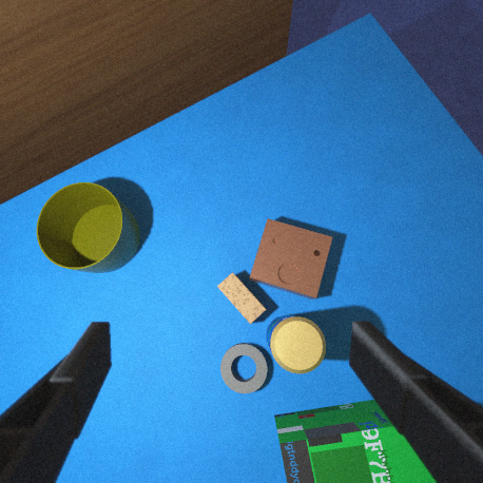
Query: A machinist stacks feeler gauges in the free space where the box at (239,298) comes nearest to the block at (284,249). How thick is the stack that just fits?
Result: 0.011 m
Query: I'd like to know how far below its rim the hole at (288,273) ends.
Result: 0.005 m
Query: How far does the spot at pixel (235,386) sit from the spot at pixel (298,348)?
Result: 0.144 m
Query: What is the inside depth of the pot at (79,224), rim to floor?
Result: 0.080 m
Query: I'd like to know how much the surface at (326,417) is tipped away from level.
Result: 90 deg
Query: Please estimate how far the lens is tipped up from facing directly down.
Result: 11 deg
